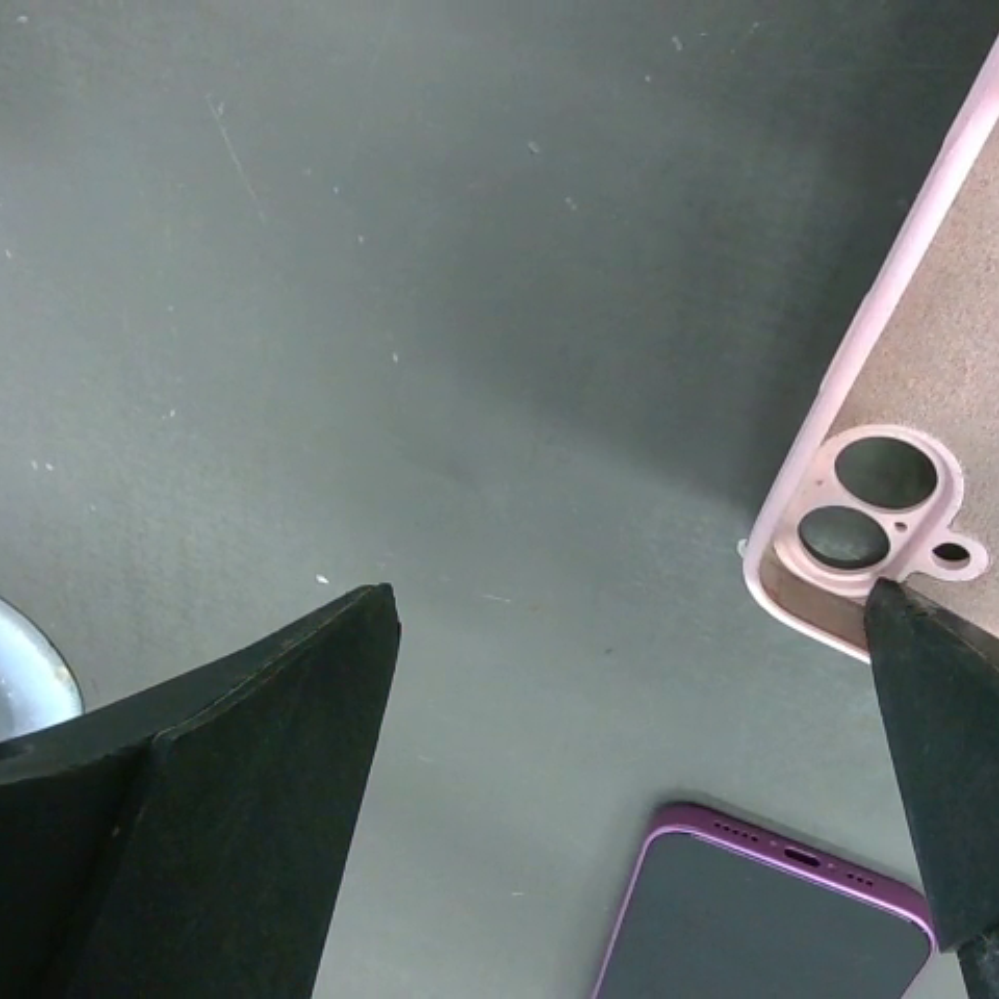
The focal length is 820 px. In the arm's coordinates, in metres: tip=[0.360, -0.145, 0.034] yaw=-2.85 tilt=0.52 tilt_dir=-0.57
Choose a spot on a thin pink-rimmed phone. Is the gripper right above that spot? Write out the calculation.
Thin pink-rimmed phone: pixel (739, 910)
Where the gripper would land: (660, 556)
Offset right in the picture ≈ 0.024 m
Offset up in the picture ≈ -0.095 m
Picture right, in the arm's axes = (cos(yaw), sin(yaw)) = (cos(-2.85), sin(-2.85)) = (-0.958, -0.287)
Picture up, in the arm's axes = (-sin(yaw), cos(yaw)) = (0.287, -0.958)
Move = offset right * picture right + offset up * picture up = 0.024 * (-0.958, -0.287) + (-0.095) * (0.287, -0.958) = (-0.050, 0.084) m
Target = tip + move = (0.360, -0.145) + (-0.050, 0.084) = (0.310, -0.061) m
Distance to move = sqrt((-0.050)^2 + 0.084^2) = 0.098 m
Lined up (within 0.02 m)? 0.098 >= 0.02, so no
